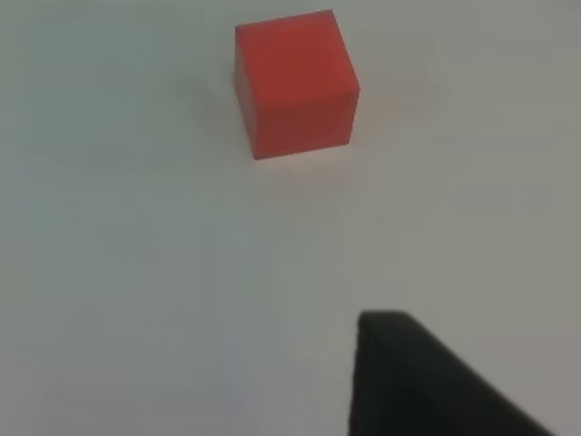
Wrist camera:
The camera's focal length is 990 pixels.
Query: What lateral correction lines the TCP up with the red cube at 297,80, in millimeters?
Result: For the red cube at 297,80: 54 millimeters right.
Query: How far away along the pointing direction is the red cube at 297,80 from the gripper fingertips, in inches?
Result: About 9.2 inches.
